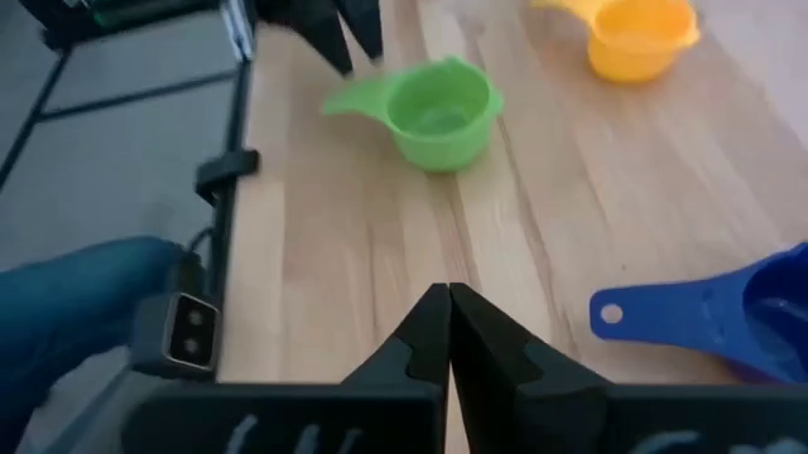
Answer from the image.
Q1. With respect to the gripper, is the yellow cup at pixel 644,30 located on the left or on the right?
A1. The yellow cup at pixel 644,30? right.

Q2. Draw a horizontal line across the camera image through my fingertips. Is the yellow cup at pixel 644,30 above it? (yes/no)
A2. Yes.

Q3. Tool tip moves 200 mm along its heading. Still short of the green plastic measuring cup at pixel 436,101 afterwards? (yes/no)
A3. Yes.

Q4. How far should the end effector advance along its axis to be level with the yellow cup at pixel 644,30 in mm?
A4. It's 245 mm.

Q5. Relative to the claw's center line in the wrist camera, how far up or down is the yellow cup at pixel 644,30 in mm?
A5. 88 mm up.

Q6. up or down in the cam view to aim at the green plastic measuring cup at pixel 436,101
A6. Up, as the camera sees it.

